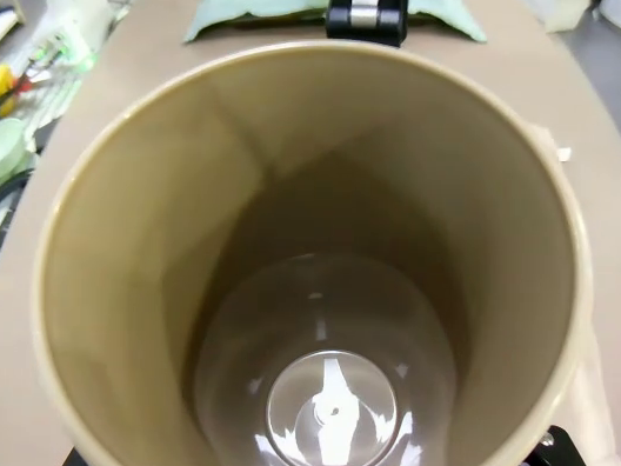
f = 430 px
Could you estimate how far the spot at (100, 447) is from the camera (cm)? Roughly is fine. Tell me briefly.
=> About 7cm.
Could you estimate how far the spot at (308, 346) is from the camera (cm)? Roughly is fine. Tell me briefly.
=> About 16cm.
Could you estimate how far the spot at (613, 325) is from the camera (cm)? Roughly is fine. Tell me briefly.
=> About 25cm.
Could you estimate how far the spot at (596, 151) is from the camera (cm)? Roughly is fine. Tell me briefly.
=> About 34cm.
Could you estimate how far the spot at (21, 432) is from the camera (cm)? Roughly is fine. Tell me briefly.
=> About 23cm.
